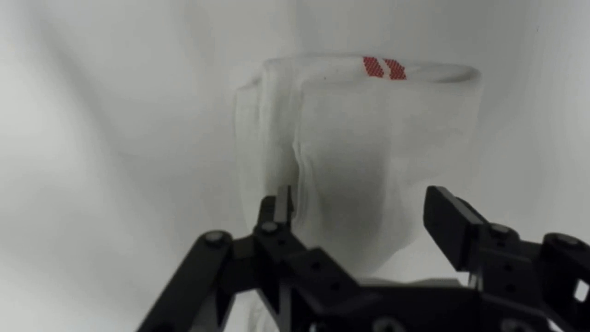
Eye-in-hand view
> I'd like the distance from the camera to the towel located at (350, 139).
Roughly 18.1 centimeters
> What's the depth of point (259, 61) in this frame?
Roughly 17.3 centimeters
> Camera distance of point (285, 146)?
Roughly 17.5 centimeters
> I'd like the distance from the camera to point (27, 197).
Roughly 15.8 centimeters
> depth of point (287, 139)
Roughly 17.4 centimeters
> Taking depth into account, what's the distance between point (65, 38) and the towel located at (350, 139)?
Roughly 13.7 centimeters
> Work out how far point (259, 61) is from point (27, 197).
Roughly 12.7 centimeters
